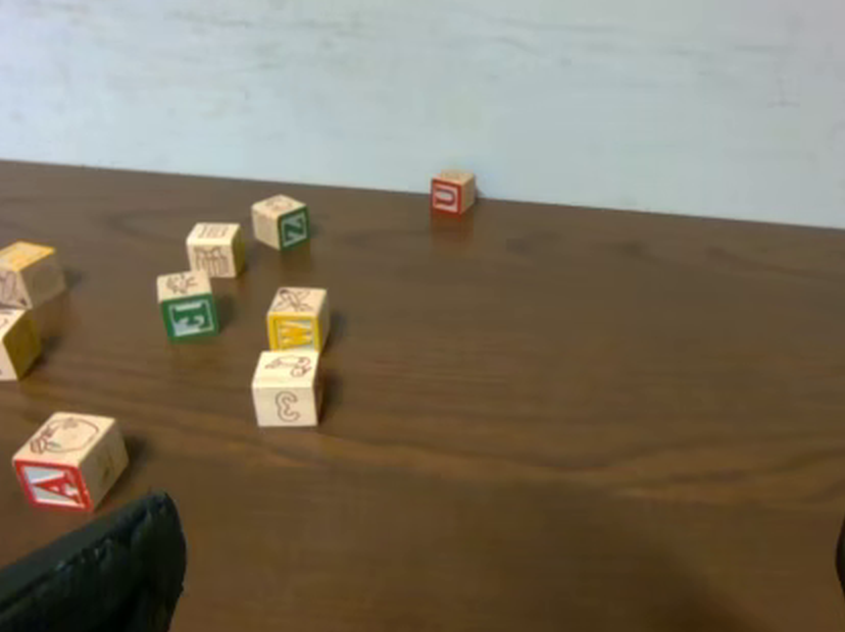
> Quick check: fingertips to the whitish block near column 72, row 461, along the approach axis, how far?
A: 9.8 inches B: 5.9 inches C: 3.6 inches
B
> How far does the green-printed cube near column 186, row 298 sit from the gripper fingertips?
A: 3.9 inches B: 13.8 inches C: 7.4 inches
B
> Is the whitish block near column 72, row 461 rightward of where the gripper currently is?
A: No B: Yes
A
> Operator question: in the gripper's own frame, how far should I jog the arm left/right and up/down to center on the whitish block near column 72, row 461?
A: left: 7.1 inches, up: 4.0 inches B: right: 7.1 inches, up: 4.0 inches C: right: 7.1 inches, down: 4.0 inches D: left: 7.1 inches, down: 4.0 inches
D
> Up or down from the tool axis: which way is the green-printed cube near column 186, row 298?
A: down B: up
A
